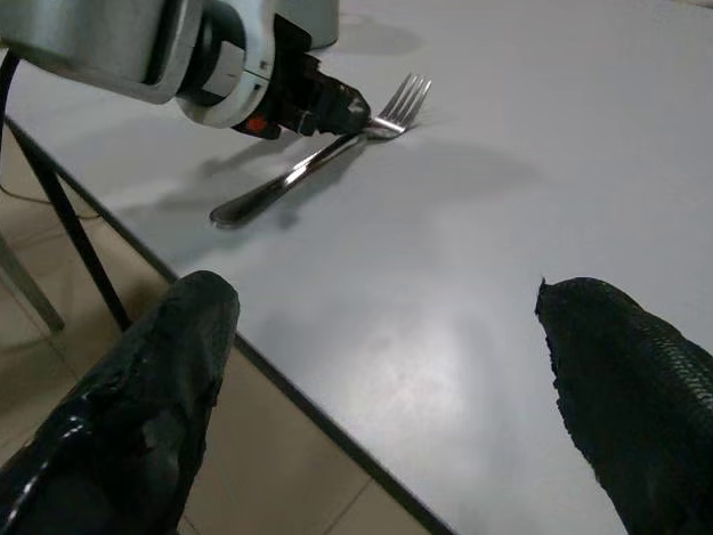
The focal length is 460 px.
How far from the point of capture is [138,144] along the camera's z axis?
0.298 metres

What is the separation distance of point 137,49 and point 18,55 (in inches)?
1.45

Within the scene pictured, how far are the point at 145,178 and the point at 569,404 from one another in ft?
0.861

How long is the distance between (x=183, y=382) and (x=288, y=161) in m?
0.232

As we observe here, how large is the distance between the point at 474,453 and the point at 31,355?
1.066 m

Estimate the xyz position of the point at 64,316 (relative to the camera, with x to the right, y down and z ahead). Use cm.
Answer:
(-64.4, 10.8, 103.0)

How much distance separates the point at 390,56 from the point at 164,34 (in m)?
0.257

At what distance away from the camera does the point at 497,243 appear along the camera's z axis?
24.9 cm

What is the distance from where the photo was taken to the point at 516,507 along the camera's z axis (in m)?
0.164

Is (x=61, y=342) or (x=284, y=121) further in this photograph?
(x=61, y=342)

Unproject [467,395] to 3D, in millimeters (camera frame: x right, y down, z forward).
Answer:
(46, 53, 193)

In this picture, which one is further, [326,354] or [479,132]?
[479,132]

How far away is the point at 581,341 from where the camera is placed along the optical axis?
0.269 ft

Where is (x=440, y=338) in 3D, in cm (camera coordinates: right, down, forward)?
(3.8, 3.2, 21.1)

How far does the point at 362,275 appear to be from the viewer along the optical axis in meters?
0.233

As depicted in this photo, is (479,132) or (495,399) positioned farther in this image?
(479,132)

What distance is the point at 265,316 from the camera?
217mm

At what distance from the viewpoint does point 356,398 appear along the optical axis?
0.192 metres

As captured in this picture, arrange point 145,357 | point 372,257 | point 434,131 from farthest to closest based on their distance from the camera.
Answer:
point 434,131
point 372,257
point 145,357

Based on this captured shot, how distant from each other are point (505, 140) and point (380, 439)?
0.220 m

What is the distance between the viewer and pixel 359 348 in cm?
20.8

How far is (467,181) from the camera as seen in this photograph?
0.283 m

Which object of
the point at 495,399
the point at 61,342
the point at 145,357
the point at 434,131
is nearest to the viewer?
the point at 145,357
